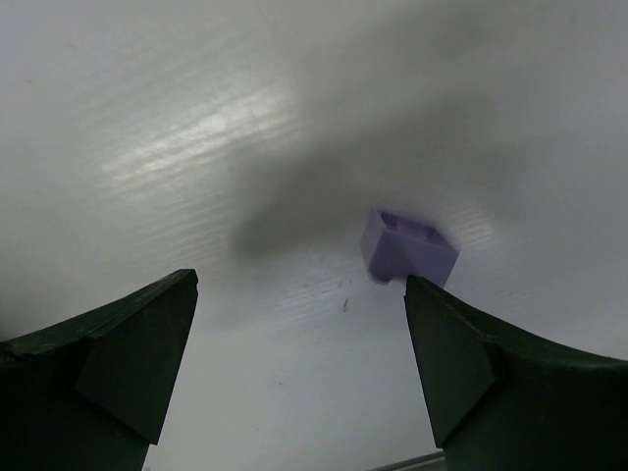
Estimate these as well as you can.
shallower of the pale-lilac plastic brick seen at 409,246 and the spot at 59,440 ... The spot at 59,440.
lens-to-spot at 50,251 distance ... 18 centimetres.
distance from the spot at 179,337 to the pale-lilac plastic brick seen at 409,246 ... 9 centimetres.
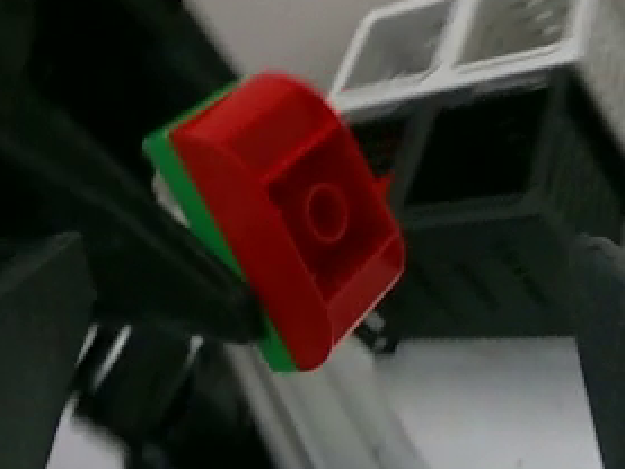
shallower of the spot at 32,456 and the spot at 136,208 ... The spot at 32,456.
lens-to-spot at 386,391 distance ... 60 centimetres.
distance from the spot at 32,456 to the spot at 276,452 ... 51 centimetres.
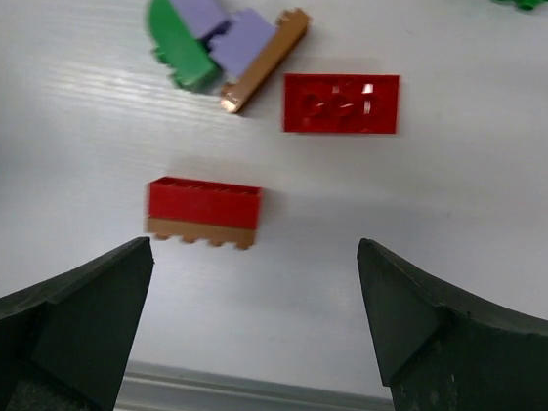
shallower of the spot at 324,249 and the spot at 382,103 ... The spot at 382,103.
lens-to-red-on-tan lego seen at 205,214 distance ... 22 centimetres.
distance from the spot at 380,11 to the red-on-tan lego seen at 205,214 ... 15 centimetres.
